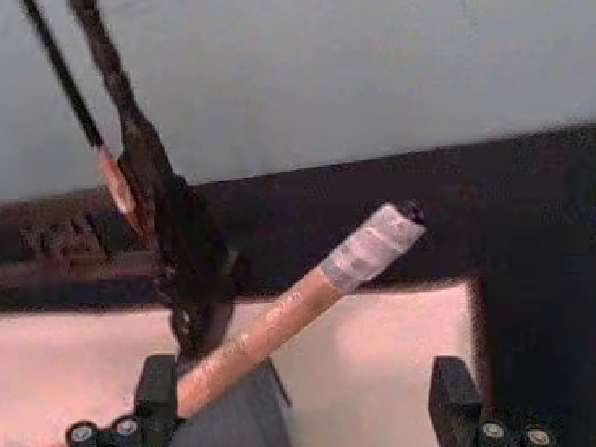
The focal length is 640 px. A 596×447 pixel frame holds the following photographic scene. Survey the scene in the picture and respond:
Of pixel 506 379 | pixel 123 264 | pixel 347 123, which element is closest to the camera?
pixel 506 379

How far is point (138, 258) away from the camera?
36.6 cm

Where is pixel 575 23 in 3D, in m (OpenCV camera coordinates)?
(0.182, -0.132, 0.414)

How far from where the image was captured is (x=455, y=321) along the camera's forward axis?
0.338 m

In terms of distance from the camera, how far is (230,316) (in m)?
0.391

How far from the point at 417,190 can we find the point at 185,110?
0.648 ft

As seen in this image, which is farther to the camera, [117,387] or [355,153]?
[355,153]

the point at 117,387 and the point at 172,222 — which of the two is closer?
the point at 172,222

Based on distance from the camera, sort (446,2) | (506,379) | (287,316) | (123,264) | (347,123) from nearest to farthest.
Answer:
(287,316), (506,379), (123,264), (446,2), (347,123)

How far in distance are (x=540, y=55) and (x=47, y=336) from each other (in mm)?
384

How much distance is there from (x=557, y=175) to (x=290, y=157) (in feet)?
0.669

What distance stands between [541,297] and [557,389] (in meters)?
0.058

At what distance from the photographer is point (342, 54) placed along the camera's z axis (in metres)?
0.457

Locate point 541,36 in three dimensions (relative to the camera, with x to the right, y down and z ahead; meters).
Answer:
(0.163, -0.126, 0.424)

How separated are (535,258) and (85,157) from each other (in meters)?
0.385

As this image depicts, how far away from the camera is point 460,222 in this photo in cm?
40.5

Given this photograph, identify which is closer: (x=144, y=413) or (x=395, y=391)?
(x=144, y=413)

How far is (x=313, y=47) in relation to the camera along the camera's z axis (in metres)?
0.457

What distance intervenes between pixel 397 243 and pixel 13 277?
0.289 meters

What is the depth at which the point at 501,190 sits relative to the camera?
418 millimetres

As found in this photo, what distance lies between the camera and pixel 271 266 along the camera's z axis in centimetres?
42.3

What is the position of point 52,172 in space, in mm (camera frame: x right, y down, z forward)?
(-226, -47, 576)

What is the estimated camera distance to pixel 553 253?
14.14 inches
